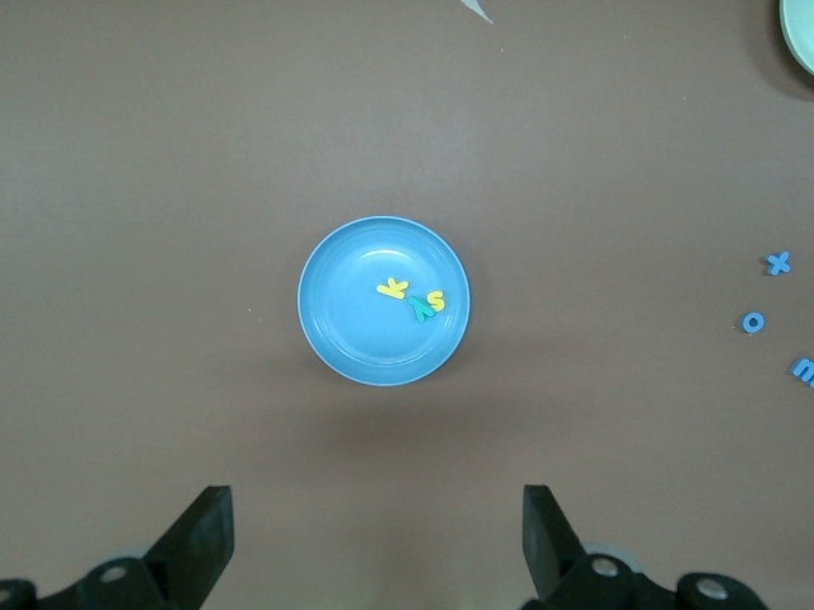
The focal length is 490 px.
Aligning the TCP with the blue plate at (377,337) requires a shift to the left.
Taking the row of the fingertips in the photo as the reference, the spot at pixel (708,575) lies below it.
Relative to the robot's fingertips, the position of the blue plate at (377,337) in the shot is higher.
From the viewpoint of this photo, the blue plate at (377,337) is 59 cm away.
